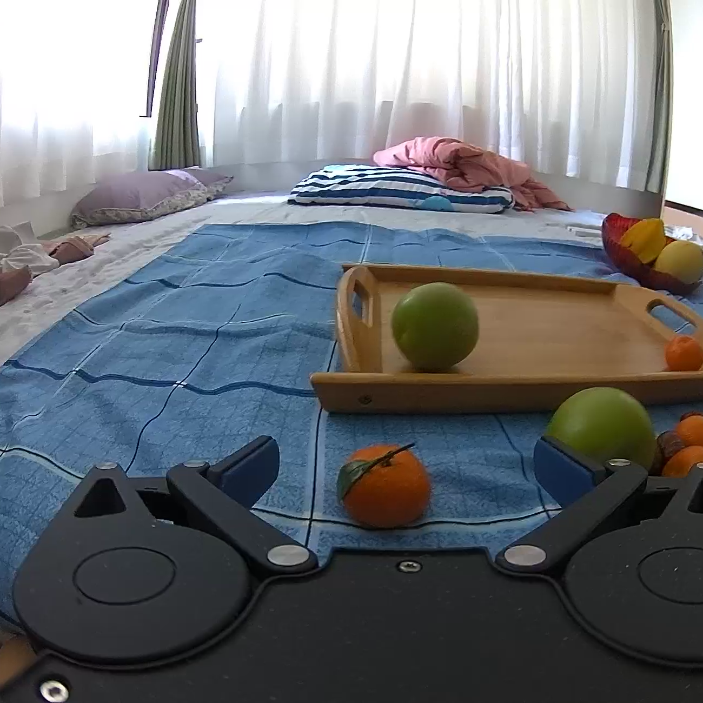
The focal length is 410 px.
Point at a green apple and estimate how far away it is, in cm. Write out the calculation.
Position in the image: (433, 320)
Edges: (401, 351), (471, 299)
Size in the image = √((471 − 401)² + (351 − 299)²) = 87 px
Actual size ≈ 5.9 cm
Distance = focal length × actual size / size in the image = 410 × 5.9 / 87 = 27.8 cm
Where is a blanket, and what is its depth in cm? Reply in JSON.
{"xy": [463, 167], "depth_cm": 119.4}
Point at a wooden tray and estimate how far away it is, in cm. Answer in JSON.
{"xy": [553, 335], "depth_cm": 35.8}
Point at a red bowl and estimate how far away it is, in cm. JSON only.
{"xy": [616, 225], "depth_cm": 67.9}
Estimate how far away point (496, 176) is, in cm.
123.4
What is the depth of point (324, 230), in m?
0.673
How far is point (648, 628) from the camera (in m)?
0.038
